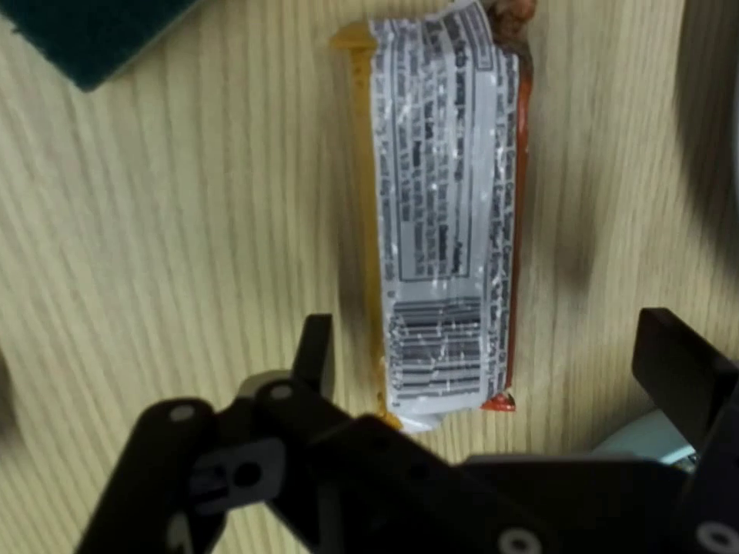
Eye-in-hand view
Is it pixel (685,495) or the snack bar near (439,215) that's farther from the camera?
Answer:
The snack bar near (439,215).
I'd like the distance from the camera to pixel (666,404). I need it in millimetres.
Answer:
141 millimetres.
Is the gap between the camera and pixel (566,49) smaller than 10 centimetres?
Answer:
No.
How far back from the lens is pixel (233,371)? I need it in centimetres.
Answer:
18.3 centimetres.
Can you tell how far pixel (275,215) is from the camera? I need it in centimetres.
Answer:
16.1 centimetres.
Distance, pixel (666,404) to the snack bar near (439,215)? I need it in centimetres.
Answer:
7.5 centimetres.
